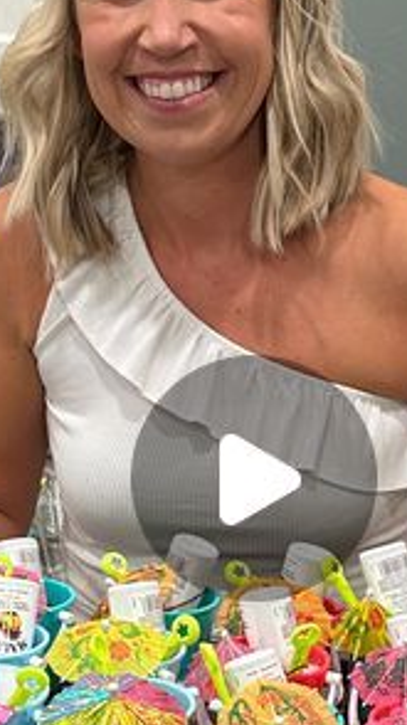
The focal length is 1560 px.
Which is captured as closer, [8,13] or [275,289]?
[275,289]

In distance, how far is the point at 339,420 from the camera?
1380 millimetres

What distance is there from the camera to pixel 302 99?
137 centimetres

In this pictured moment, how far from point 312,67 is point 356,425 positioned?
0.32 meters

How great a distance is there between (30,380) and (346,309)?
31cm

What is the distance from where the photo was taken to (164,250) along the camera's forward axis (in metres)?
1.45

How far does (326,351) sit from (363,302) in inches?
2.2

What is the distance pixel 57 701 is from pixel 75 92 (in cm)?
60

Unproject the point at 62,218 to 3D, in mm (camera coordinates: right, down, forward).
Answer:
(-127, -130, 1435)

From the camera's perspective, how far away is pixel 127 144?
1.49 meters

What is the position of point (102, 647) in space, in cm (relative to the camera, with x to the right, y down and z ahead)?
(-7, 21, 114)

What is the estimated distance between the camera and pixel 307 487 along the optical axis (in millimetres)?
1356

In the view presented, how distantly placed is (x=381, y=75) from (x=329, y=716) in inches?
108

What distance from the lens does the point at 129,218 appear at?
146 cm

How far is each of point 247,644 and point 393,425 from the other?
11.5 inches

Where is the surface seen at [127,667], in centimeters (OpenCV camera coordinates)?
(-6, 22, 113)

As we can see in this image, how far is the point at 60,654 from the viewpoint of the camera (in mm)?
1143

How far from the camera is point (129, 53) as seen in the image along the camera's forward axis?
1.32m

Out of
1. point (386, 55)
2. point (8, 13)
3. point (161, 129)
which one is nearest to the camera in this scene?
point (161, 129)

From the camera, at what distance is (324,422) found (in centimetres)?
138

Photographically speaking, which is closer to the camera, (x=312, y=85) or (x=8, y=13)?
(x=312, y=85)

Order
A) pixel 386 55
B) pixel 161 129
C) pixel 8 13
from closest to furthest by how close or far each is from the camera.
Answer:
pixel 161 129, pixel 8 13, pixel 386 55
